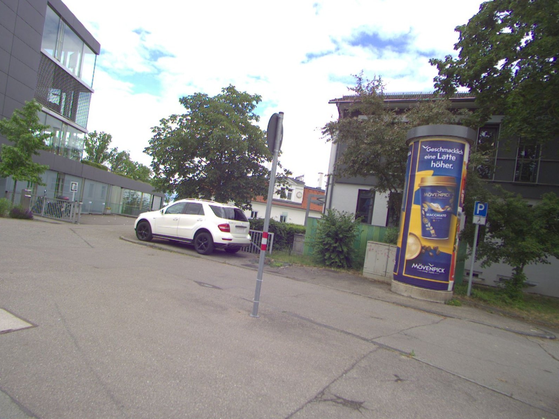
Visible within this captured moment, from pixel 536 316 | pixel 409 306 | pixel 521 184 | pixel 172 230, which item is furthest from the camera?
pixel 521 184

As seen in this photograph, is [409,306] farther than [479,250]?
No

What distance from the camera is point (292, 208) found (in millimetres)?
45592

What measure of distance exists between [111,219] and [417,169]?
2301 centimetres

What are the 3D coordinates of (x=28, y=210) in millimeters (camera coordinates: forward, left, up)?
(15440, 11744, -40)

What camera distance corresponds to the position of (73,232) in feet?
43.5

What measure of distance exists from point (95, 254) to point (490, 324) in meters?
8.94

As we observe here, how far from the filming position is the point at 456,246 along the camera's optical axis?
869 centimetres

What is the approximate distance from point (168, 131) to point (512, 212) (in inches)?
531

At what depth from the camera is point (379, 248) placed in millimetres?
11520

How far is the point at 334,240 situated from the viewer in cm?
1276

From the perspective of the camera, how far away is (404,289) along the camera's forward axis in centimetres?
877

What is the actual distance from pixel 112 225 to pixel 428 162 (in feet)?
62.3

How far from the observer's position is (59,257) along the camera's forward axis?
738 cm

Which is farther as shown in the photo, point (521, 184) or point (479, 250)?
point (521, 184)

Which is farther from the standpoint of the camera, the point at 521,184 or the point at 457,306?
the point at 521,184

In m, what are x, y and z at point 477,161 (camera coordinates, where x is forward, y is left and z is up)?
(10.23, -5.62, 1.30)

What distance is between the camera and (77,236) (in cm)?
1188

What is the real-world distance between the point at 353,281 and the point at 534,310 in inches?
217

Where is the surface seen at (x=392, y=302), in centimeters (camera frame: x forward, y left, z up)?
(789, -252, -202)

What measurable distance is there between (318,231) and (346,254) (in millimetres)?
2714

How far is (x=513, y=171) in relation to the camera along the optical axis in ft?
49.6

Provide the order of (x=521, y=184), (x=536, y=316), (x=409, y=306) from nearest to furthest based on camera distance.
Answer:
(x=409, y=306)
(x=536, y=316)
(x=521, y=184)
